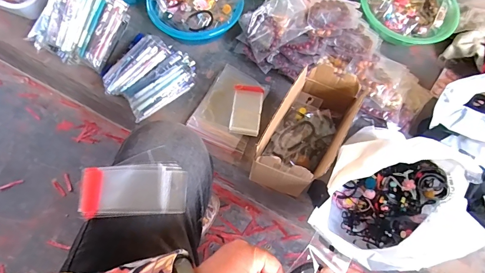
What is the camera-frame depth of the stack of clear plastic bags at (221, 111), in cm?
73.5
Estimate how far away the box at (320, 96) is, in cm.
61.5
